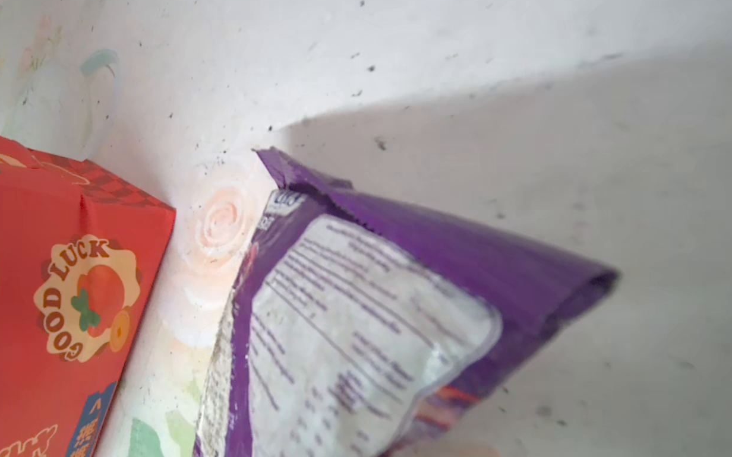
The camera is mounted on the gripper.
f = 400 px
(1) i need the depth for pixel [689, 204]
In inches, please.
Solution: ~4.9 inches
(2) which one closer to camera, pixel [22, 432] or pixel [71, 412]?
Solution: Pixel [22, 432]
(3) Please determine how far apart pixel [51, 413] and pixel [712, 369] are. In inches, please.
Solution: ~9.1 inches
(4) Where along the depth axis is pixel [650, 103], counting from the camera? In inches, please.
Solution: ~5.3 inches
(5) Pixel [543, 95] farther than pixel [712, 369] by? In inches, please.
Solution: ~1.2 inches
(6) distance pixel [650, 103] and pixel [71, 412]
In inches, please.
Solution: ~9.6 inches
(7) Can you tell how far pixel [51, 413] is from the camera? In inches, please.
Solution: ~5.8 inches
